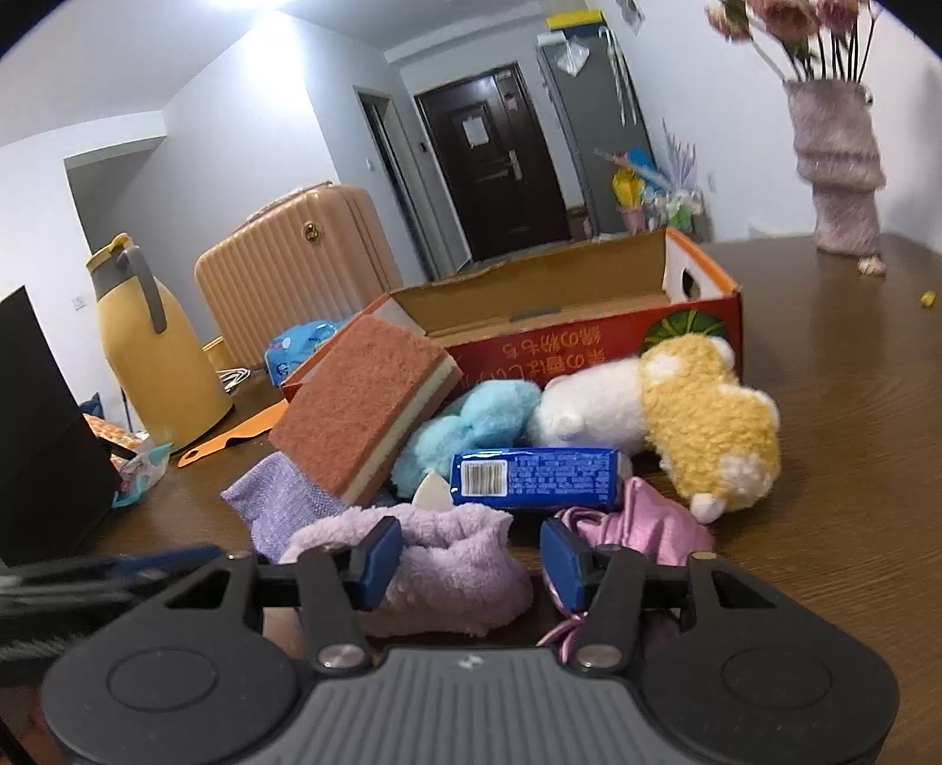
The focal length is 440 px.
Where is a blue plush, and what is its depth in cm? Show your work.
Location: (488, 418)
Edges: (393, 468), (540, 392)
Size in pixels = sqrt((540 - 393)^2 + (468 - 392)^2) = 165 px
True size ≈ 8.7 cm
Distance from the camera = focal length * true size / size in pixels = 440 * 8.7 / 165 = 23.2 cm
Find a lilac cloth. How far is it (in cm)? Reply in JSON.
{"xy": [456, 580], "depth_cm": 14.7}
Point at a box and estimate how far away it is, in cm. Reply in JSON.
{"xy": [606, 317], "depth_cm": 23.3}
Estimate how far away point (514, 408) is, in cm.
22.0
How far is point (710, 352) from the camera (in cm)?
19.3
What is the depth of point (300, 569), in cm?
8.5
